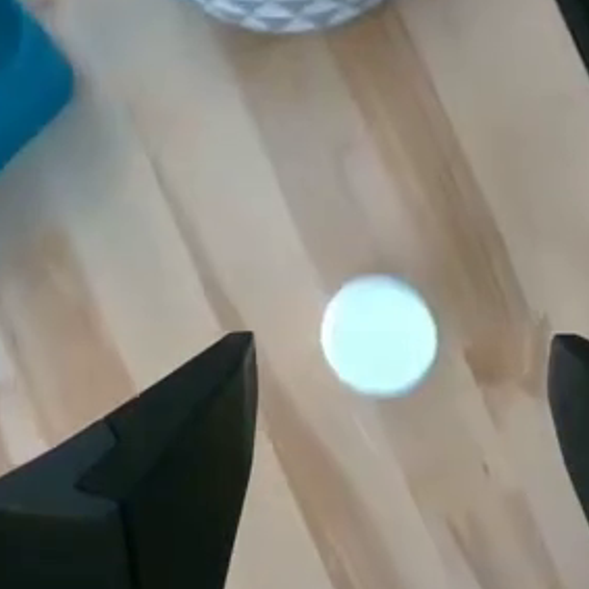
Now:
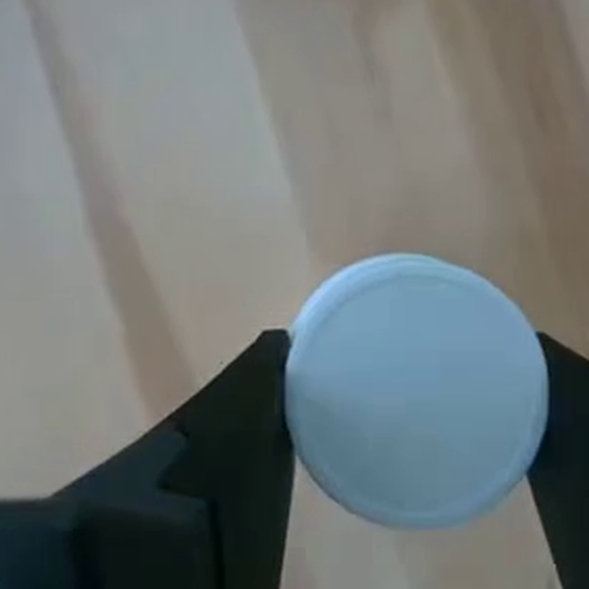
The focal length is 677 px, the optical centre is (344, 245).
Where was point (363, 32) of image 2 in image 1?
[338, 163]
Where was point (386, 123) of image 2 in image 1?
[357, 213]
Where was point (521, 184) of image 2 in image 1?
[440, 237]
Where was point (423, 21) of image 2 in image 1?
[372, 152]
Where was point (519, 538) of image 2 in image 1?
[461, 439]
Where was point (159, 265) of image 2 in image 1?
[242, 307]
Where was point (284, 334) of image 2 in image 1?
on the gripper
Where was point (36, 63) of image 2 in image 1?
[165, 207]
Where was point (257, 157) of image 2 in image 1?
[288, 242]
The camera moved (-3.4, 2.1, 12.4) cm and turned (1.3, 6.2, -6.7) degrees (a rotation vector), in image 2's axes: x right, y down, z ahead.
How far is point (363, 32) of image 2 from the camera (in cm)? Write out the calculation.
Same point in image 1: (338, 163)
Lens distortion: small
With the camera's turn undone = (338, 163) rotated by (-1.3, -6.2, 6.7) degrees = (273, 174)
Shift in y = 174 - 32 = 142 px
Pixels from centre = 174 - 245 = -71 px
Depth = (focal length * move down - pixels from centre * move ahead) / shift = (677 * 2.1 - (-71) * 12.4) / 142 = (1421.7 - (-880.4)) / 142 = 2302.1 / 142 = 16.2 cm
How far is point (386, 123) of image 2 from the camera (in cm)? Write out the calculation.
Same point in image 1: (357, 213)
Lens distortion: small
With the camera's turn undone = (357, 213) rotated by (-1.3, -6.2, 6.7) degrees = (287, 226)
Shift in y = 226 - 123 = 103 px
Pixels from centre = 226 - 245 = -19 px
Depth = (focal length * move down - pixels from centre * move ahead) / shift = (677 * 2.1 - (-19) * 12.4) / 103 = (1421.7 - (-235.6)) / 103 = 1657.3 / 103 = 16.1 cm
